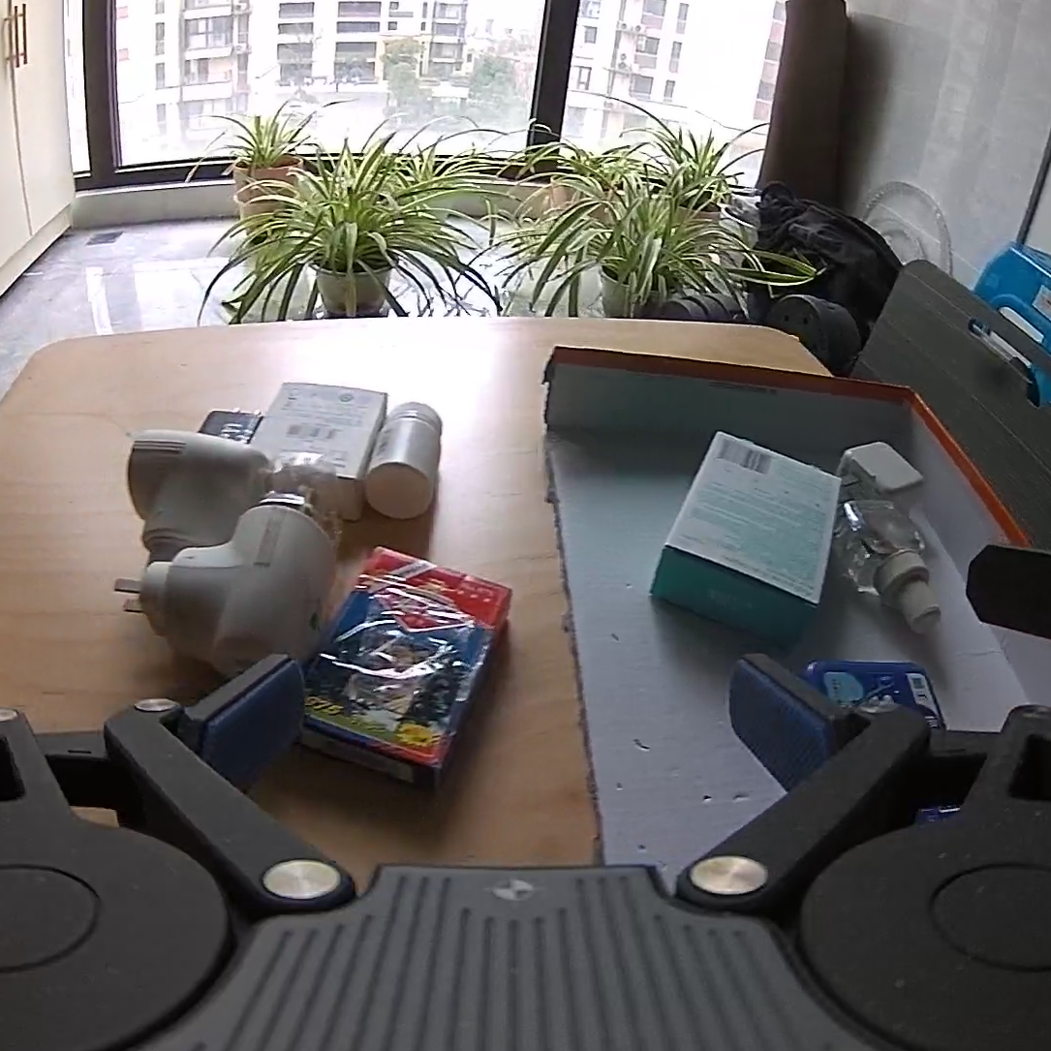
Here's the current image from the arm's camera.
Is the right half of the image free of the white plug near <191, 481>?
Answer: yes
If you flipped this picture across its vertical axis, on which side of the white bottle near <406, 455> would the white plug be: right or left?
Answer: right
